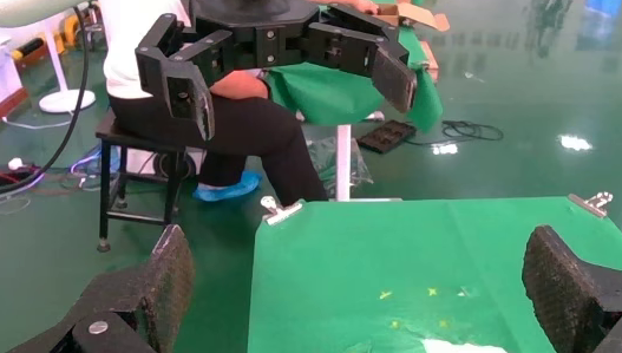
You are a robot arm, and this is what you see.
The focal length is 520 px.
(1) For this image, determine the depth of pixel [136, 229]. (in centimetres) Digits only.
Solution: 207.0
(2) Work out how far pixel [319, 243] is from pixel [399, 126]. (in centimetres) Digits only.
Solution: 195.2
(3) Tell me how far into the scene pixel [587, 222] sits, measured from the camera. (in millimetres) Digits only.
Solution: 848
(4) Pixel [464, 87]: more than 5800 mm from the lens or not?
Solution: no
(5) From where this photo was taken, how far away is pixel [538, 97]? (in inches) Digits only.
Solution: 115.3
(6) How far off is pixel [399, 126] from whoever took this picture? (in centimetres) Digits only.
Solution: 268.4
